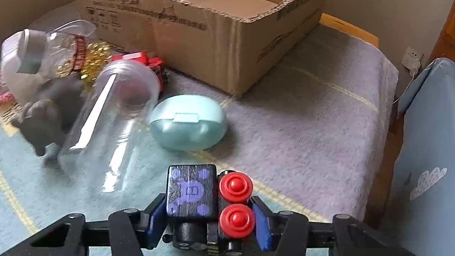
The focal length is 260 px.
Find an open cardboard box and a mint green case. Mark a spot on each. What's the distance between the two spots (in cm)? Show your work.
Open cardboard box: pixel (218, 43), depth ≈ 19.0 cm
Mint green case: pixel (189, 127), depth ≈ 18.0 cm
Offset in the image plane ≈ 7.0 cm
Depth offset = 19.0 - 18.0 = 1.0 cm
Distance = √(offset in the image plane² + depth offset²) = √(7.0² + 1.0²) = 7.1 cm
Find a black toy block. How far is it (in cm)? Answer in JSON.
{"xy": [192, 193], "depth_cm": 12.6}
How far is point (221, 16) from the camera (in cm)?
17.1
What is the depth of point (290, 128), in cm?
20.9
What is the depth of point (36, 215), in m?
0.154
